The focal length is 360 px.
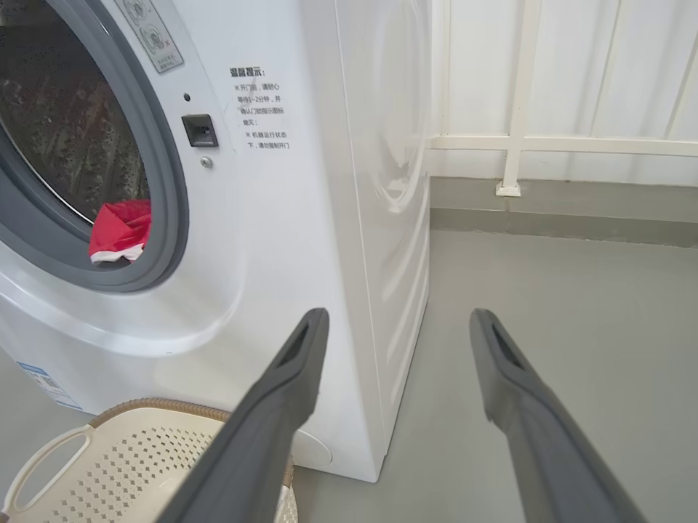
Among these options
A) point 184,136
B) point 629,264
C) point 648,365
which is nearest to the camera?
point 184,136

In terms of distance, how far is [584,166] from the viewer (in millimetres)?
1005

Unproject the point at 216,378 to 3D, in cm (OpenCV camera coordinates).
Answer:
(-14.5, 12.8, 40.5)

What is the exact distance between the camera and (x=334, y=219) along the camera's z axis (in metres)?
0.242

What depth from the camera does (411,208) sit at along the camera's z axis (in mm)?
470

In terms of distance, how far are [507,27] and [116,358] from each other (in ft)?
3.391

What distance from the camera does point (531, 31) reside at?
760mm

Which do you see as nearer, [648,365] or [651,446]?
[651,446]

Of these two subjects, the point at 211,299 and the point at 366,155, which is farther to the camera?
the point at 211,299

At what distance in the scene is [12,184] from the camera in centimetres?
43.4

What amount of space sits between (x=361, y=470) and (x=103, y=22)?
18.89 inches

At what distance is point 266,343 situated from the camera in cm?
34.0

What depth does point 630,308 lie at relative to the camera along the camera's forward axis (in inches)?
26.02

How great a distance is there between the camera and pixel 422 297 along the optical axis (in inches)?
25.61

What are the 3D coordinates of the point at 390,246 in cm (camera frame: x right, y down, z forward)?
(4.7, -1.6, 39.1)

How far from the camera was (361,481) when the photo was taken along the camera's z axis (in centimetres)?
47.1

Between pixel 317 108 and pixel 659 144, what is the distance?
1.019m

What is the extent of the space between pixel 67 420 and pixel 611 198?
134.4 centimetres

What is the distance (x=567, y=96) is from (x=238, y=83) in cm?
98.7

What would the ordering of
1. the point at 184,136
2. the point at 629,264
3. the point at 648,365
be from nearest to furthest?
the point at 184,136 < the point at 648,365 < the point at 629,264

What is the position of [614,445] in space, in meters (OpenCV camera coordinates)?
(0.369, 0.258, 0.450)

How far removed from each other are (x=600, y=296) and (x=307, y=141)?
761 millimetres

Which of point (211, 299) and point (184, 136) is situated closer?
point (184, 136)
